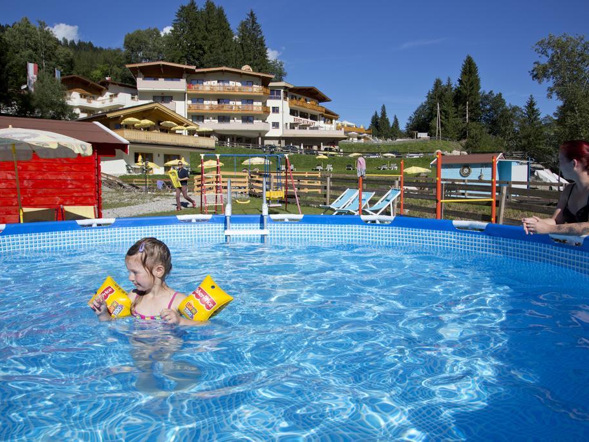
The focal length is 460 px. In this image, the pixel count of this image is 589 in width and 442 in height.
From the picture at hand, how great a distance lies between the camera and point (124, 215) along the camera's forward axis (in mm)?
12408

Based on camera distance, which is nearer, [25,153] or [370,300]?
[370,300]

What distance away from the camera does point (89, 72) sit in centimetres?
7847

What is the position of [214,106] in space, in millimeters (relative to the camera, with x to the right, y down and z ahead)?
(-8804, -12584, 50612)

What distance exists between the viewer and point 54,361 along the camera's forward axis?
3527 millimetres

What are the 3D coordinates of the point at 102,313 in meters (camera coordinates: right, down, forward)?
(-1.58, 0.76, 3.81)

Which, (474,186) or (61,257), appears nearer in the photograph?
(61,257)

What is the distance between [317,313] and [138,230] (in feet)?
16.8

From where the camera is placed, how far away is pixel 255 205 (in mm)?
14585

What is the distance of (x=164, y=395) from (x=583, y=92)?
134ft

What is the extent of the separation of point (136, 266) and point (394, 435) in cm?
205

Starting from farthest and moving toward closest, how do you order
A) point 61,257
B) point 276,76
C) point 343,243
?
1. point 276,76
2. point 343,243
3. point 61,257

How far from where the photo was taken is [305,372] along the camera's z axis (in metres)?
3.33

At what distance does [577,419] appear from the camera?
2615 millimetres

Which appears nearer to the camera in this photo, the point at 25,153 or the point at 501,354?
the point at 501,354

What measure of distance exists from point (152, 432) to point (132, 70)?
171ft

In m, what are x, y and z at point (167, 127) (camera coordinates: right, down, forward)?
(-10.39, -7.60, 37.67)

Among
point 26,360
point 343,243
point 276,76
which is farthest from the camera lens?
point 276,76

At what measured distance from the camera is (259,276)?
6.20 meters

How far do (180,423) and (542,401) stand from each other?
2.21m

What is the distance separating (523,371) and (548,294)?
2.40 metres

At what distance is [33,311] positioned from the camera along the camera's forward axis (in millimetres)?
4732

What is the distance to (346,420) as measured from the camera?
2.67 metres
